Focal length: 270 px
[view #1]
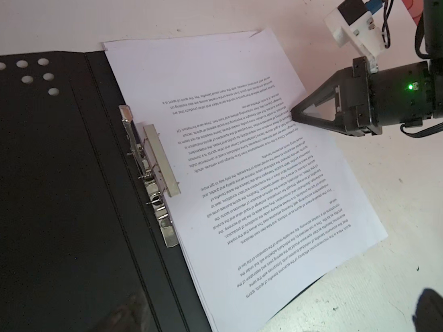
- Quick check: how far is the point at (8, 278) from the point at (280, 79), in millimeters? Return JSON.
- {"value_mm": 329}
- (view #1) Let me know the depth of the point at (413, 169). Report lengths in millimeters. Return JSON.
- {"value_mm": 393}
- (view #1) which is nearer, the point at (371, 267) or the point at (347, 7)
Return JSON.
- {"value": "point at (347, 7)"}
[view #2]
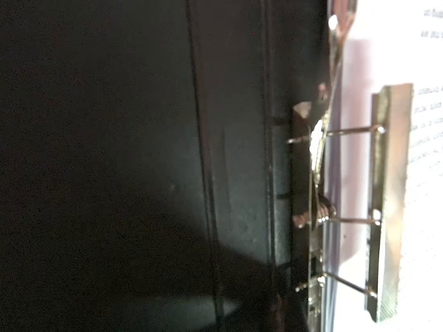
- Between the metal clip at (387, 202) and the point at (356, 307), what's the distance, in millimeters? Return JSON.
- {"value_mm": 55}
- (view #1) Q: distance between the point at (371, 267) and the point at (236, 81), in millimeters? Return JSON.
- {"value_mm": 285}
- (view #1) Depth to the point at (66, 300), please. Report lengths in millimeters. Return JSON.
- {"value_mm": 239}
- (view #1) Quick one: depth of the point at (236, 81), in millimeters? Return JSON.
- {"value_mm": 347}
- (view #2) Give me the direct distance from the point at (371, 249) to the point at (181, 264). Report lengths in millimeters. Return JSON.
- {"value_mm": 64}
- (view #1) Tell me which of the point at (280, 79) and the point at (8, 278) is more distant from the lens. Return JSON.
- {"value": "point at (280, 79)"}
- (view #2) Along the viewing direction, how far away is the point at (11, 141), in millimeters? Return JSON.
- {"value_mm": 58}
